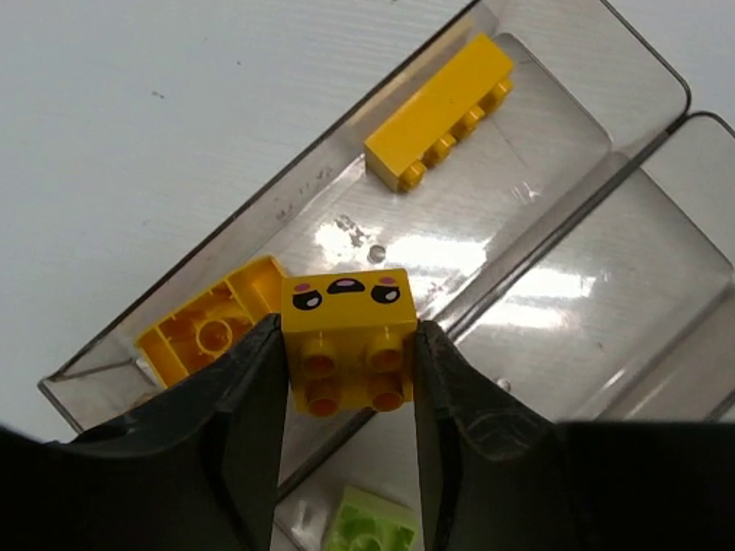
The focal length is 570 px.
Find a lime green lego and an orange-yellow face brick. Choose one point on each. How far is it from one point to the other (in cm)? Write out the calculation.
Lime green lego: pixel (373, 531), depth ~ 22.0 cm
Orange-yellow face brick: pixel (350, 321), depth ~ 13.6 cm
Difference in the image plane ~ 9.0 cm
Depth difference = 22.0 - 13.6 = 8.4 cm
Straight-line distance = sqrt(difference in the image plane**2 + depth difference**2) = sqrt(9.0**2 + 8.4**2) = 12.3 cm
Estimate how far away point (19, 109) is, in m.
0.252
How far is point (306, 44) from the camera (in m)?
0.255
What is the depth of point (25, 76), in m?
0.253
